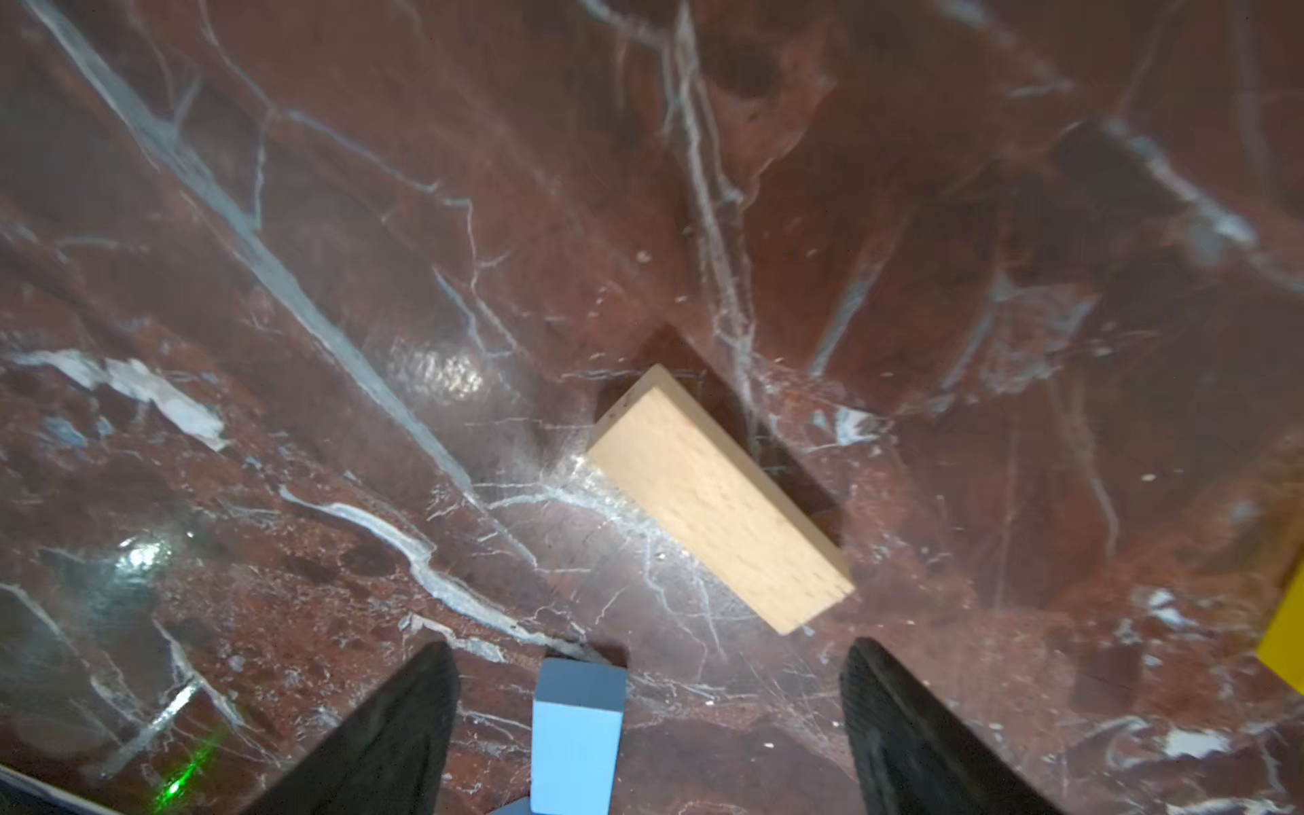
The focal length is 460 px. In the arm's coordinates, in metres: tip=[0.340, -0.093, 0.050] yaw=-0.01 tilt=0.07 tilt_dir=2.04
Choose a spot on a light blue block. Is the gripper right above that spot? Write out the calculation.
Light blue block: at (578, 734)
Where the gripper would land: (654, 528)
Offset right in the picture ≈ -0.024 m
Offset up in the picture ≈ -0.067 m
Picture right, in the arm's axes = (cos(yaw), sin(yaw)) = (cos(-0.01), sin(-0.01)) = (1.000, -0.010)
Picture up, in the arm's axes = (-sin(yaw), cos(yaw)) = (0.010, 1.000)
Move = offset right * picture right + offset up * picture up = -0.024 * (1.000, -0.010) + (-0.067) * (0.010, 1.000) = (-0.025, -0.067) m
Target = tip + move = (0.340, -0.093) + (-0.025, -0.067) = (0.315, -0.160) m
Distance to move = sqrt((-0.025)^2 + (-0.067)^2) = 0.072 m
Lined up (within 0.02 m)? 0.072 >= 0.02, so no
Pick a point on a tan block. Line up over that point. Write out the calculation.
Tan block: at (720, 497)
Where the gripper would land: (654, 528)
Offset right in the picture ≈ 0.016 m
Offset up in the picture ≈ 0.020 m
Picture right, in the arm's axes = (cos(yaw), sin(yaw)) = (cos(-0.01), sin(-0.01)) = (1.000, -0.010)
Picture up, in the arm's axes = (-sin(yaw), cos(yaw)) = (0.010, 1.000)
Move = offset right * picture right + offset up * picture up = 0.016 * (1.000, -0.010) + 0.020 * (0.010, 1.000) = (0.016, 0.020) m
Target = tip + move = (0.340, -0.093) + (0.016, 0.020) = (0.356, -0.073) m
Distance to move = sqrt(0.016^2 + 0.020^2) = 0.026 m
Lined up before moving (within 0.02 m)? 0.026 >= 0.02, so no
